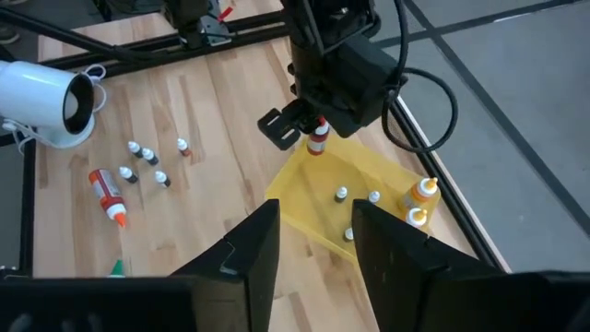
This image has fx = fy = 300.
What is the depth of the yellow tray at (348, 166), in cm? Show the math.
Real span ≈ 19.3 cm
Opposite edges: (314, 240), (368, 149)
Span in the image = √((368 - 314)² + (240 - 149)²) = 106 px
Depth = focal length × real span / span in the image = 300 × 19.3 / 106 = 54.6 cm
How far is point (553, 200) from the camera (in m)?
1.51
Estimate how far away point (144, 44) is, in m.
0.70
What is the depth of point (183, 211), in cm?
54.7
